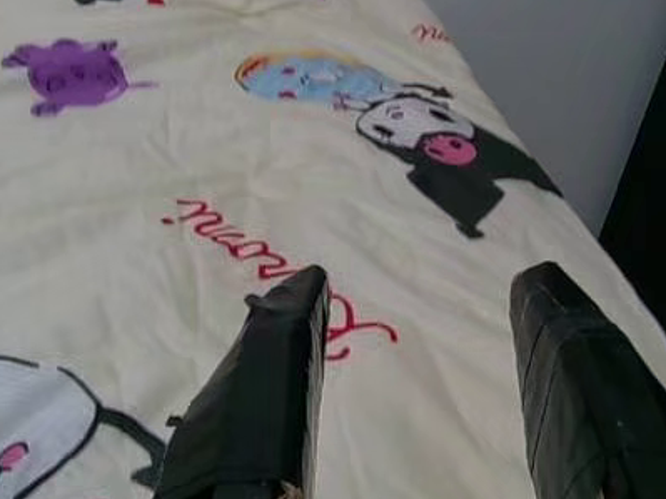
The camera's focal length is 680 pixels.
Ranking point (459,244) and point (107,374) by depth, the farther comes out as point (459,244).
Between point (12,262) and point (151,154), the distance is 145 mm.
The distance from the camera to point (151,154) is 437 mm.
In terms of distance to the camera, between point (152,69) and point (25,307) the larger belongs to point (152,69).
